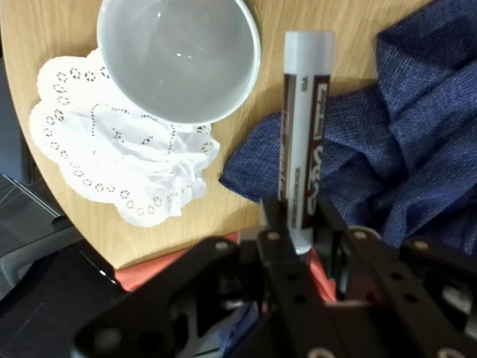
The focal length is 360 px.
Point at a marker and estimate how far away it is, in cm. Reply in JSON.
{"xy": [298, 124], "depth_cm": 13.9}
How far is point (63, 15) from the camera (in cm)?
34.7
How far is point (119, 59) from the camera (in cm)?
29.2
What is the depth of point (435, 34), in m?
0.31
